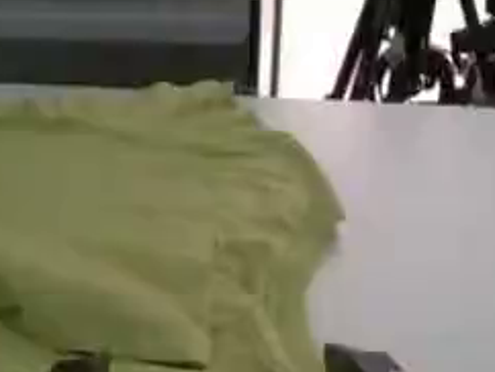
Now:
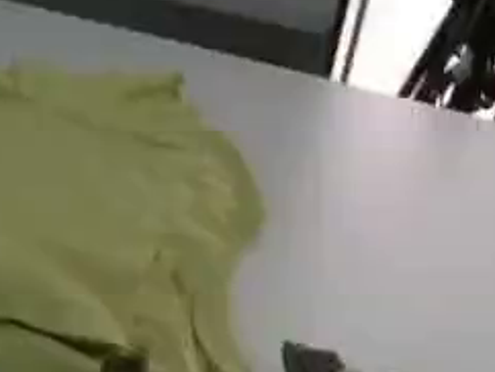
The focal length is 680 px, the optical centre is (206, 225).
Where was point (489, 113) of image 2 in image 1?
[433, 93]
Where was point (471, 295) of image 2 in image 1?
out of view
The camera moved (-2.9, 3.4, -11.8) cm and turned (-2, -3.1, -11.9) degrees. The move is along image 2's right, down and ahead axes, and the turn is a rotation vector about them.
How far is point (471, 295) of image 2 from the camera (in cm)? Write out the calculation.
Match in image 1: out of view, so can't triangulate
Depth ≈ 39.0 cm
